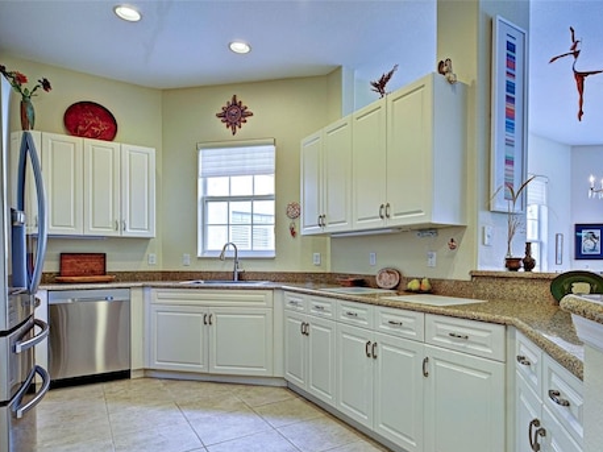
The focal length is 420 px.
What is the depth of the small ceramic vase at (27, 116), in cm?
199.5
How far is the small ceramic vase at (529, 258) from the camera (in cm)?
252.0
